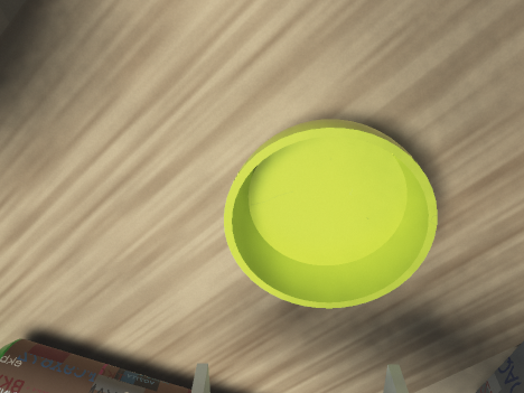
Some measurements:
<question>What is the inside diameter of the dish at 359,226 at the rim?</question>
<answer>6.8 centimetres</answer>
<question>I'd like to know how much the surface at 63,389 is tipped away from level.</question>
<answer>79°</answer>
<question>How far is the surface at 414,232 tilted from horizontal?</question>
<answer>80°</answer>
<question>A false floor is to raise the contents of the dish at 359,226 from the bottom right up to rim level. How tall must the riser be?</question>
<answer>1.9 centimetres</answer>
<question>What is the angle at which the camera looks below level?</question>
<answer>61°</answer>
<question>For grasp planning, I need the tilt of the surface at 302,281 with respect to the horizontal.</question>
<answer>79°</answer>
